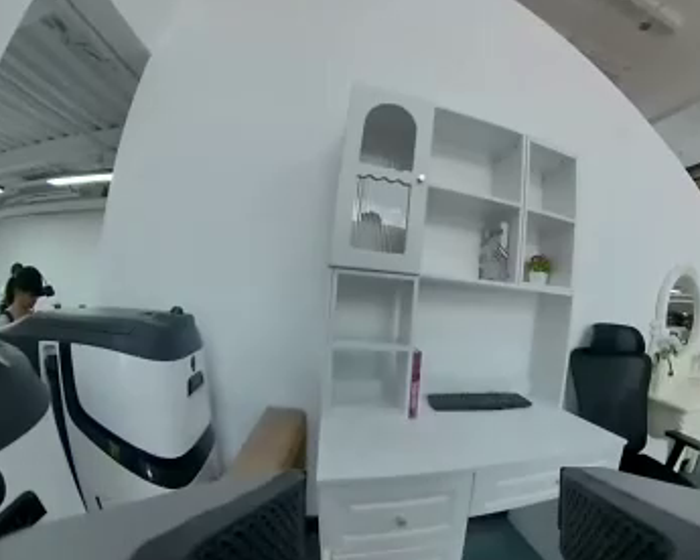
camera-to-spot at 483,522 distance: 1.28 meters.
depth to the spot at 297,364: 1.35 meters.
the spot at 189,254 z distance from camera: 1.40 meters.
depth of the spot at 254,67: 1.45 meters.
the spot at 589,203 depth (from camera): 1.38 meters.
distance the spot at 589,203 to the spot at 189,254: 2.07 meters.
